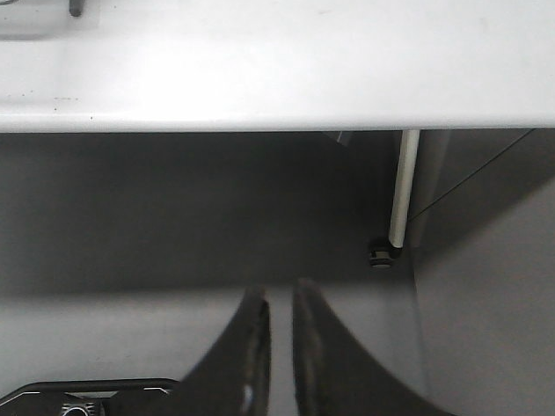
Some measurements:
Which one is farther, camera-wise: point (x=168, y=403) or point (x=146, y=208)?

point (x=146, y=208)

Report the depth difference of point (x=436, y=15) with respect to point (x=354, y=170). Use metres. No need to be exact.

-0.71

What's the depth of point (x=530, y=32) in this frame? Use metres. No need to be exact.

0.47

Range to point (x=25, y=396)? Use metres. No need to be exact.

0.94

